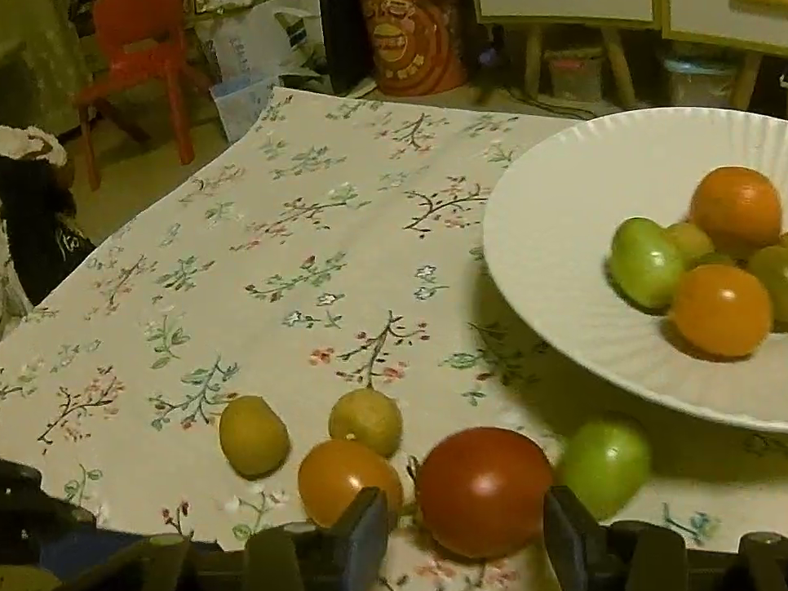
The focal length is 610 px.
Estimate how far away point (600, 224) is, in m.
0.26
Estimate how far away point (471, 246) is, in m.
0.29
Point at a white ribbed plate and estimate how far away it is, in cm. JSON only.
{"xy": [551, 262], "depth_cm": 22.6}
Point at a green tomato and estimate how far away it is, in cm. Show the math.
Position in the image: (605, 465)
Opposite edges: (575, 432), (637, 492)
Apparent size = √((637 − 575)² + (492 − 432)²) = 86 px
True size ≈ 2.6 cm
Distance from the camera = focal length × true size ÷ apparent size = 610 × 2.6 ÷ 86 = 18.4 cm
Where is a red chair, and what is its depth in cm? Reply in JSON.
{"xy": [135, 50], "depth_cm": 136.8}
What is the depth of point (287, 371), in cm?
24.8
